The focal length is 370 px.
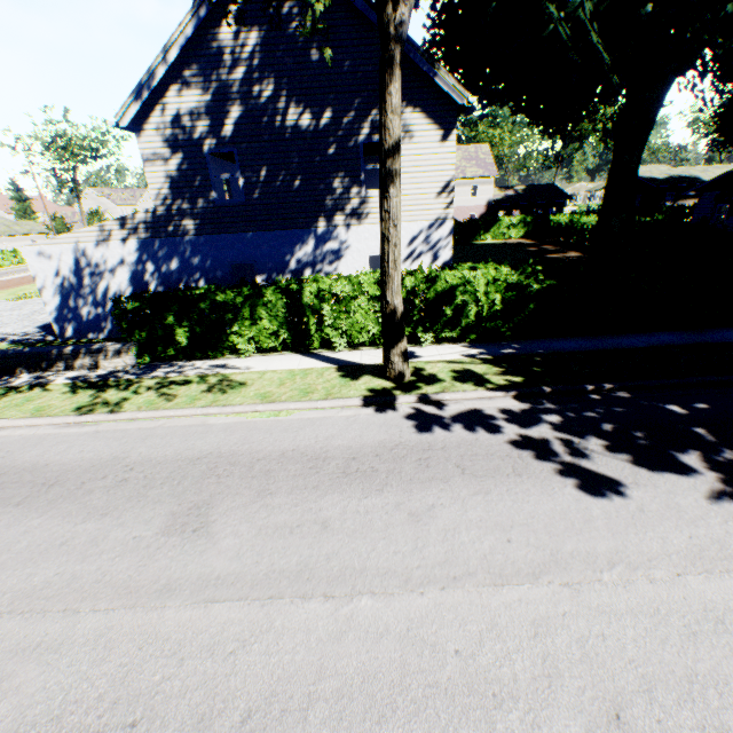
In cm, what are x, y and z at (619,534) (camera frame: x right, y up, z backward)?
(325, -216, -471)

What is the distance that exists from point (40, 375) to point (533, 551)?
1339 cm

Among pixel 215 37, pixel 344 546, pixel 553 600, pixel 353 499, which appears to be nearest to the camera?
pixel 553 600

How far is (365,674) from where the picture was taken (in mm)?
3463

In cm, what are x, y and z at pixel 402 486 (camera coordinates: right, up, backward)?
(57, -188, -575)

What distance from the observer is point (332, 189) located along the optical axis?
40.5 ft

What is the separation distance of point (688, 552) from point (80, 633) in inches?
276

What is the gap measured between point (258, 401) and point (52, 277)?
10.9 meters

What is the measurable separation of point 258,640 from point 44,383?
10.4m

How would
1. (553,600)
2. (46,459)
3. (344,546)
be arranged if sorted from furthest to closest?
1. (46,459)
2. (344,546)
3. (553,600)

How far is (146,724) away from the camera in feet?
10.5

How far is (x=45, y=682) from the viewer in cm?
356

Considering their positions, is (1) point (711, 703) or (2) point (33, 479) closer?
(1) point (711, 703)

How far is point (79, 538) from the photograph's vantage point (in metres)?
5.16

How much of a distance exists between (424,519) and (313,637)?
202 centimetres

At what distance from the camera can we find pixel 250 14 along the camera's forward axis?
34.5ft

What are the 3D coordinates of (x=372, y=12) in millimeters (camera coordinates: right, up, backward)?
(176, 9906, -10242)

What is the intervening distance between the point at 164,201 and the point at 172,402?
25.6 feet

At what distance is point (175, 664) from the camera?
11.9 feet

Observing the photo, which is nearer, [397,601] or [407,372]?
[397,601]

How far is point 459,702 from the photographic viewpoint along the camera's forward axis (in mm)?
3223

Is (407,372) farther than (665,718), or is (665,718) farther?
(407,372)

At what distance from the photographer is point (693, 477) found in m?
5.57
